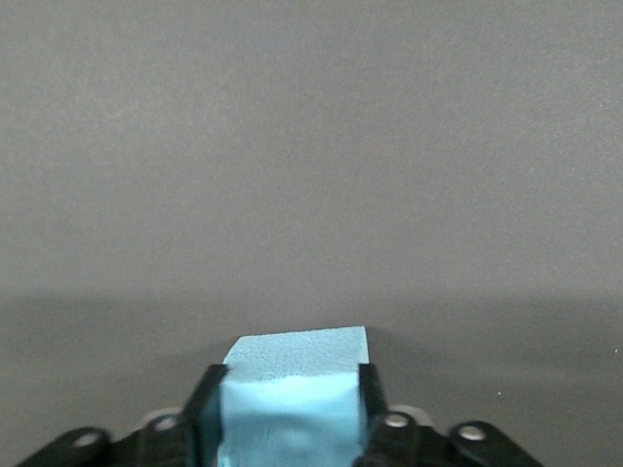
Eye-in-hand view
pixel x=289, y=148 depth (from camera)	20 cm
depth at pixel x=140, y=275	21 cm
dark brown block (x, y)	not found
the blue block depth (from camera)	16 cm
